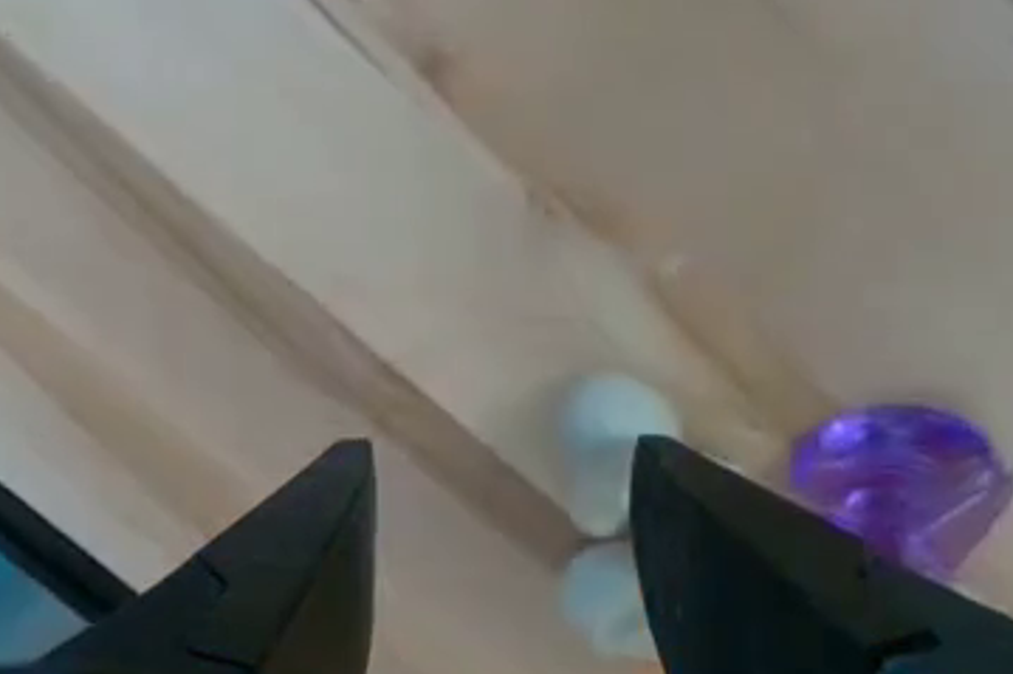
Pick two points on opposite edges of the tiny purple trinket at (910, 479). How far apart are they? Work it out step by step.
True span ≈ 2.4 cm
Edges: (827, 424), (987, 530)
Span in the image = √((987 - 827)² + (530 - 424)²) = 192 px
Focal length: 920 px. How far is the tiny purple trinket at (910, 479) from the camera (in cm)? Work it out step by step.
Distance = focal length × true span / span in the image = 920 × 2.4 / 192 = 11.5 cm
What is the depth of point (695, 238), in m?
0.112
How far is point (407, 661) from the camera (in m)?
0.176
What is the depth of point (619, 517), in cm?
13.7
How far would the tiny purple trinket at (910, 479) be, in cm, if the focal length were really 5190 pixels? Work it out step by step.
Distance = focal length × true span / span in the image = 5190 × 2.4 / 192 = 64.9 cm
